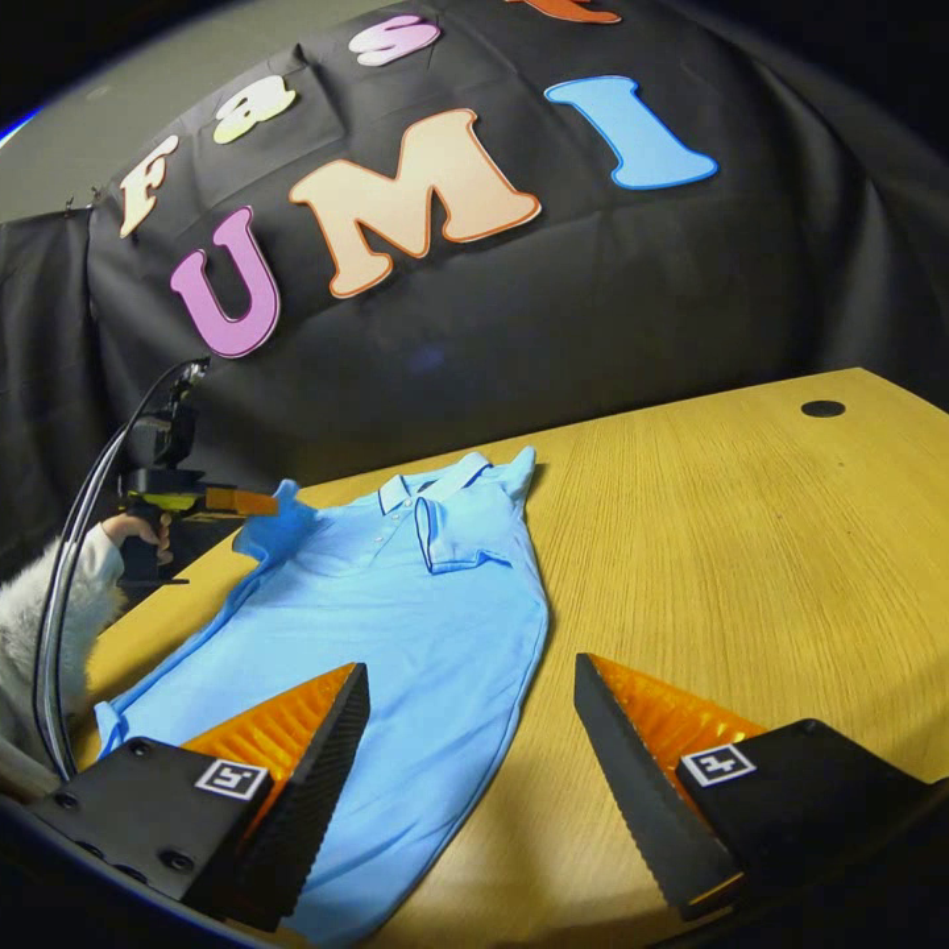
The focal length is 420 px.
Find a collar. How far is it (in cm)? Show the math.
Pixel: (456, 476)
Edges: (379, 500), (491, 466)
Apparent size = √((491 - 379)² + (500 - 466)²) = 117 px
True size ≈ 16.7 cm
Depth = focal length · true size / apparent size = 420 · 16.7 / 117 = 59.9 cm
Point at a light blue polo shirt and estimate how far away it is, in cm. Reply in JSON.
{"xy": [392, 584], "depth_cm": 36.8}
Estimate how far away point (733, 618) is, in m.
0.189
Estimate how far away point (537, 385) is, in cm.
62.2
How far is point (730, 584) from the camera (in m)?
0.214
